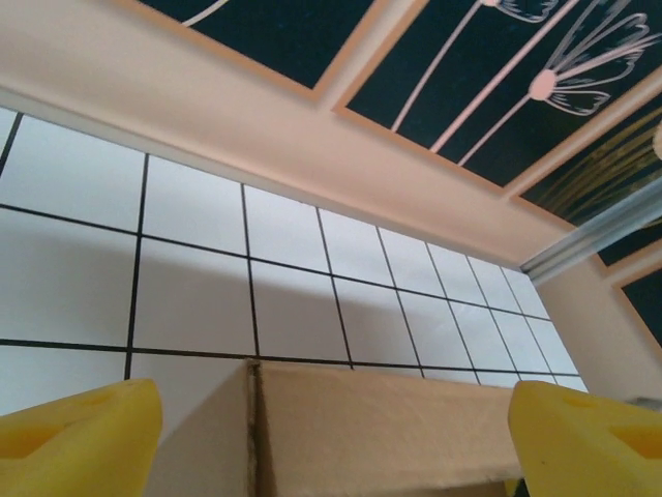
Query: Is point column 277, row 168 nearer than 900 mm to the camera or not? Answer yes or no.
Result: Yes.
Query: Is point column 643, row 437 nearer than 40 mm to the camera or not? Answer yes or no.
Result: No.
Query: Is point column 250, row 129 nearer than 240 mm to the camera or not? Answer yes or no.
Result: No.
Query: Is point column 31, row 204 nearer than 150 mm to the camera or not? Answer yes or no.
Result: No.
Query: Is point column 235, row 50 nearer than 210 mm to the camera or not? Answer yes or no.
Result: No.
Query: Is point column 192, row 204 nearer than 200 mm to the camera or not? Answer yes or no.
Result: No.
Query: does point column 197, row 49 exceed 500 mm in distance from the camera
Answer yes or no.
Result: No.
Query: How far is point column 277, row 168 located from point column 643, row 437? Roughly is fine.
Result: 454 mm.
